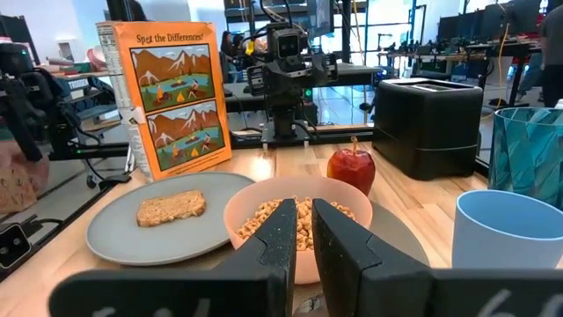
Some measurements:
For this image, determine the depth of pixel (354, 217).
Answer:
about 35.8 centimeters
For this image, determine the depth of pixel (515, 139).
Answer:
about 30.9 centimeters
For this image, determine the depth of pixel (381, 17).
Answer:
about 491.4 centimeters
For this image, determine the depth of pixel (508, 59).
Answer:
about 447.4 centimeters
For this image, determine the depth of pixel (306, 269).
Answer:
about 27.8 centimeters
For this image, determine the depth of pixel (429, 104).
Answer:
about 48.7 centimeters
